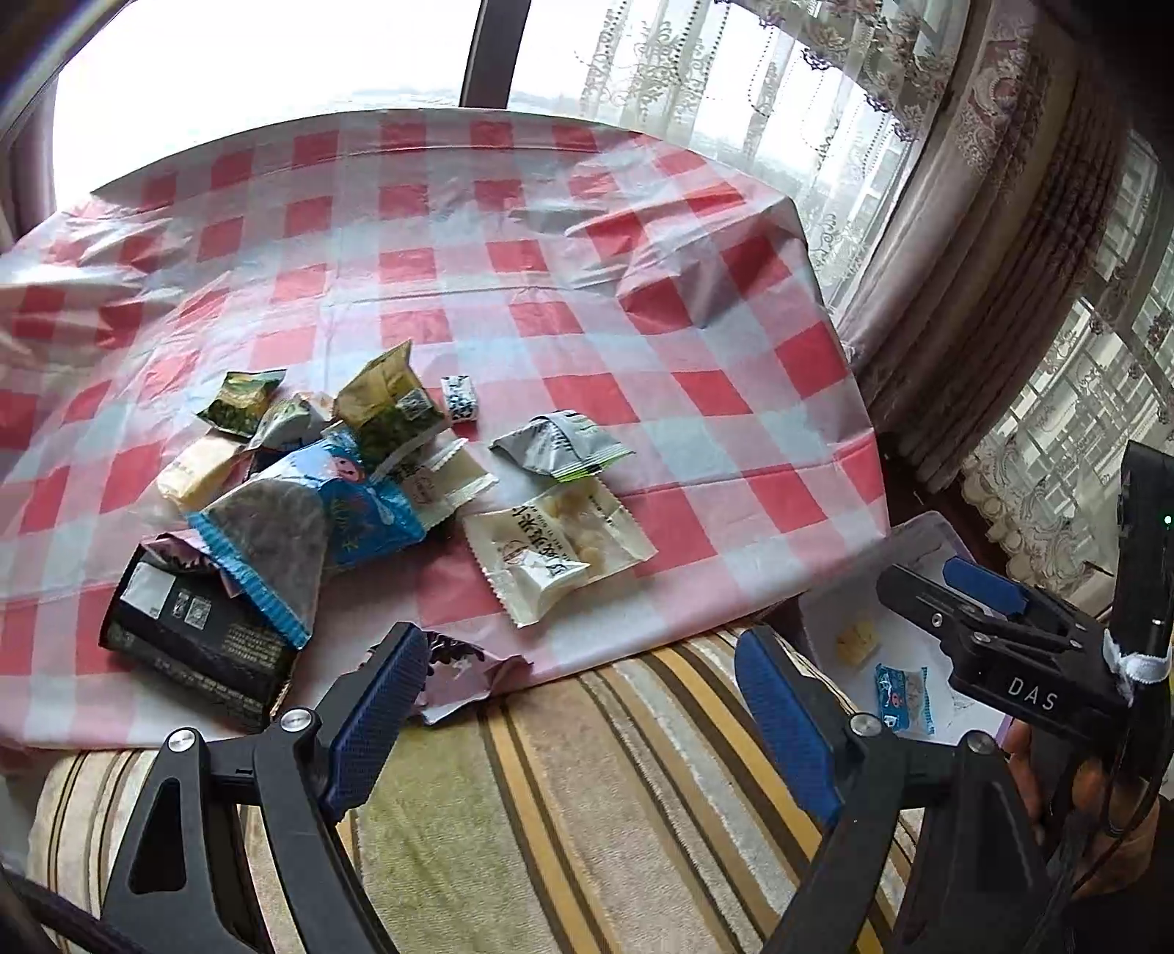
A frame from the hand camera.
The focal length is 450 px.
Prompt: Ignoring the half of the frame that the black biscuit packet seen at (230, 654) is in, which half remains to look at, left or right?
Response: right

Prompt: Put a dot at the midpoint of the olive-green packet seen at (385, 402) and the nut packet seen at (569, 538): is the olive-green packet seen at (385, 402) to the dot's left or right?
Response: left

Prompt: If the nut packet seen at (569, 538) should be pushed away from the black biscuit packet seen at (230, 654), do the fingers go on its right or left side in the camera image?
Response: left

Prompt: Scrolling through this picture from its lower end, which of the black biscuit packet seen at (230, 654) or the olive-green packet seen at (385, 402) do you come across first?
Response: the black biscuit packet

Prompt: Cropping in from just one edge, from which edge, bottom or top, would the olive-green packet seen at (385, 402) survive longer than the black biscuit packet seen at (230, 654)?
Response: bottom

